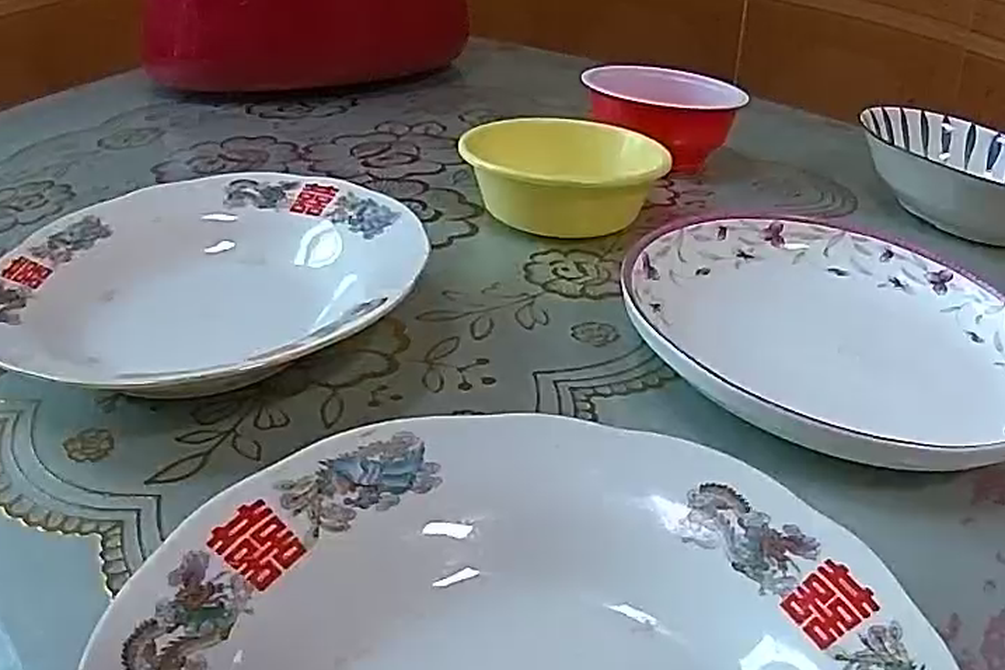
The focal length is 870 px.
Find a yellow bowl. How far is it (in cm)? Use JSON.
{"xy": [524, 178], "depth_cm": 41.8}
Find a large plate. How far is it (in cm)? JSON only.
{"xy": [205, 286], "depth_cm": 38.3}
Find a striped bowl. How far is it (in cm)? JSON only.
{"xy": [984, 184], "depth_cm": 46.8}
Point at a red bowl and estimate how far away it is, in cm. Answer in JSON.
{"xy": [680, 108], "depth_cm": 52.3}
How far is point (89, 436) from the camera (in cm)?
30.1
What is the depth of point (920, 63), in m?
1.236
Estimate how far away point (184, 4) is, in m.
0.631
